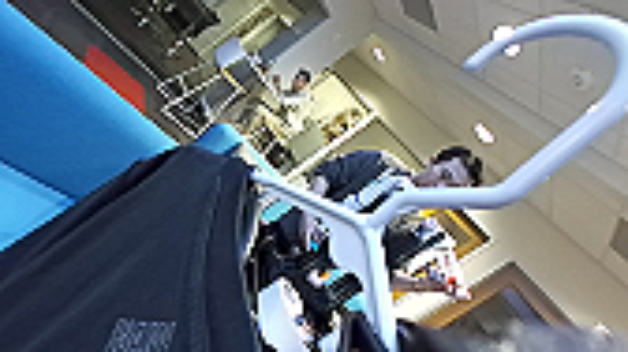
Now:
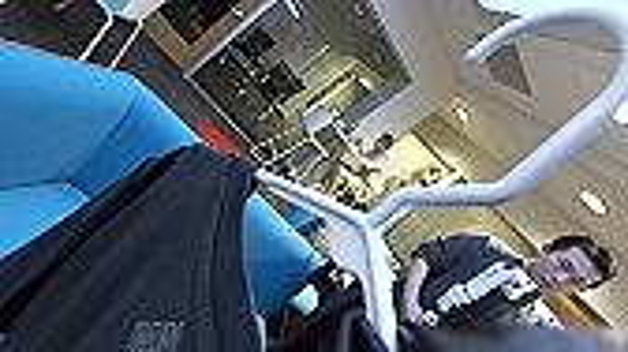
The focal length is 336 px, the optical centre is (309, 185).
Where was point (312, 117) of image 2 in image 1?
[224, 50]
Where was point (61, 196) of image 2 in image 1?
out of view
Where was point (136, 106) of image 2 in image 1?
out of view
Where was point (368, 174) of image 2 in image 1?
[286, 112]
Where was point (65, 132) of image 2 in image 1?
out of view
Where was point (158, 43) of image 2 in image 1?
out of view
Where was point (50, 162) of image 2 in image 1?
out of view
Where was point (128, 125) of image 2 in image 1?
out of view
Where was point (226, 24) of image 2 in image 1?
out of view
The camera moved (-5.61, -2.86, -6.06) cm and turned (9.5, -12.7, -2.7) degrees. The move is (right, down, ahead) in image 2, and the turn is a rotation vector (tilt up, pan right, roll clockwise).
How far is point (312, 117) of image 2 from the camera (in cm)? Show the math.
In image 1: (224, 50)
Lens distortion: small
Without the rotation = (224, 50) rotated by (-9.5, 12.7, 2.7) degrees = (307, 112)
Shift in x = 307 - 312 = -5 px, too small to triangulate
Depth by eye: about 345.2 cm
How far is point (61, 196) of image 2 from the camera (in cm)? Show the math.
In image 1: out of view, so can't triangulate
Depth by eye: about 89.6 cm
